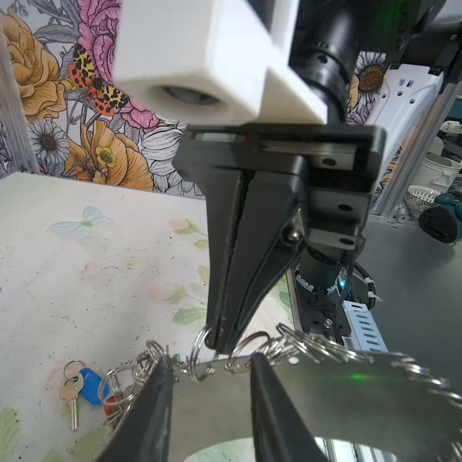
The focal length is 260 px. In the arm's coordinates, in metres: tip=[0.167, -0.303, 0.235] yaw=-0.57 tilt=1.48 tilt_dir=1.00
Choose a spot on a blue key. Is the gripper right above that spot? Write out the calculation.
Blue key: pixel (89, 392)
Spot straight below the gripper: below the image
Gap right in the image ≈ -0.119 m
Gap up in the image ≈ 0.101 m
Image right, in the arm's axes = (cos(yaw), sin(yaw)) = (cos(-0.57), sin(-0.57)) = (0.842, -0.540)
Image up, in the arm's axes = (-sin(yaw), cos(yaw)) = (0.540, 0.842)
Move = gap right · image right + gap up · image up = -0.119 · (0.842, -0.540) + 0.101 · (0.540, 0.842) = (-0.046, 0.149) m
New position = tip + move = (0.167, -0.303) + (-0.046, 0.149) = (0.121, -0.154) m
Distance to move = √((-0.046)² + 0.149²) = 0.156 m
Lined up (within 0.02 m)? 0.156 ≥ 0.02, so no
